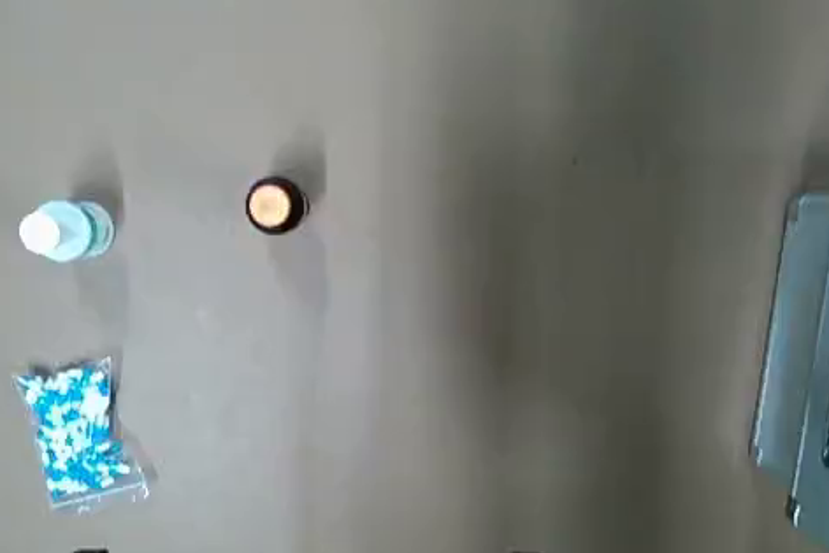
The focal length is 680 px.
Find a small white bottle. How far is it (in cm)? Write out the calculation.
Pixel: (64, 232)
Endpoints: (66, 202), (66, 260)
Size in the image = 260 - 202 = 58 px
Real size ~ 4.5 cm
Distance = focal length * real size / size in the image = 680 * 4.5 / 58 = 52.8 cm
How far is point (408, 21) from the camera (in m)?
0.563
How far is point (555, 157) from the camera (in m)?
0.584
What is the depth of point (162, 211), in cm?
59.0
